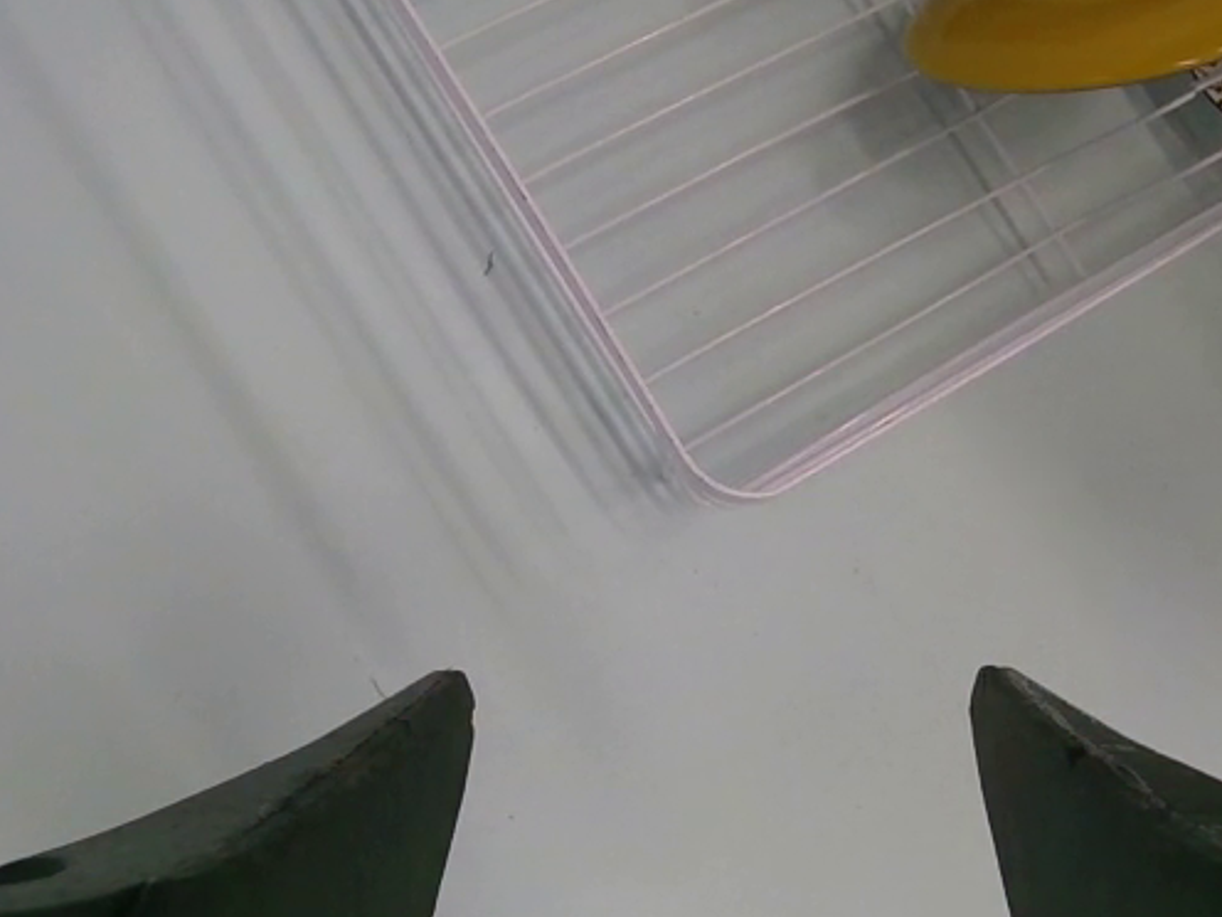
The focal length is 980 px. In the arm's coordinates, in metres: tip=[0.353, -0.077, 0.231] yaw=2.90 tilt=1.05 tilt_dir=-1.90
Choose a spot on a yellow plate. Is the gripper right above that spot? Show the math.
Yellow plate: at (1117, 25)
Spot straight below the gripper: (646, 689)
Error right in the picture: about 0.142 m
Error up in the picture: about 0.208 m
Picture right, in the arm's axes = (cos(yaw), sin(yaw)) = (cos(2.90), sin(2.90)) = (-0.971, 0.239)
Picture up, in the arm's axes = (-sin(yaw), cos(yaw)) = (-0.239, -0.971)
Move = error right * picture right + error up * picture up = 0.142 * (-0.971, 0.239) + 0.208 * (-0.239, -0.971) = (-0.188, -0.168) m
New position = tip + move = (0.353, -0.077) + (-0.188, -0.168) = (0.165, -0.245) m
Length of the move = sqrt((-0.188)^2 + (-0.168)^2) = 0.252 m
Lined up (within 0.02 m)? 0.252 >= 0.02, so no
